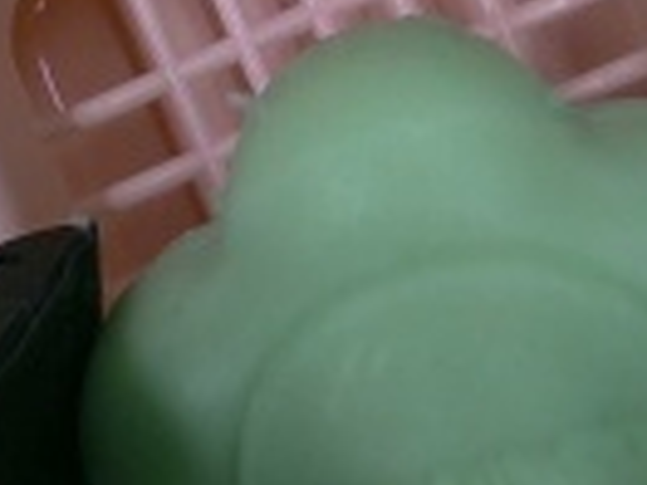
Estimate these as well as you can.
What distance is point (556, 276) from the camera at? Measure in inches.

2.7 inches from the camera.

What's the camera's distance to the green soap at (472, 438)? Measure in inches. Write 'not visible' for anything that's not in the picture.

I'd say 2.8 inches.

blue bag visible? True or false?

False.

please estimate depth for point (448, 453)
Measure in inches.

The depth is 2.8 inches.

